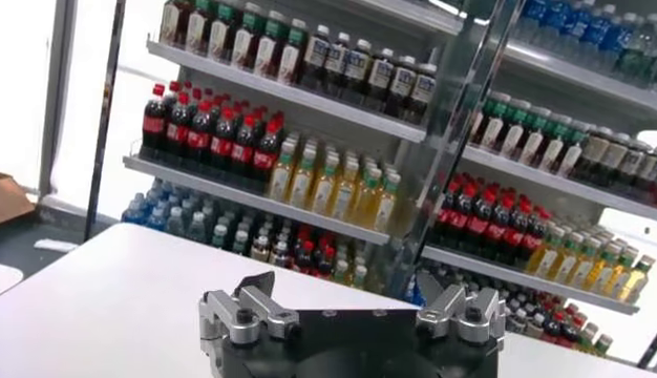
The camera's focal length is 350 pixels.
<question>What's the as-the-crow-flies distance from pixel (17, 45) to pixel (621, 45)? I need it in cm. A rough figure will do. Write numbers in words.</question>
<answer>Two hundred forty-eight centimetres</answer>
<question>Need depth of pixel (408, 69) from the camera. I need it in cm. A rough figure will do. Write numbers in words.</question>
<answer>One hundred ten centimetres</answer>
<question>From the camera, how far is pixel (621, 45)? I need it in cm. A rough figure will do. Write numbers in words.</question>
<answer>One hundred fourteen centimetres</answer>
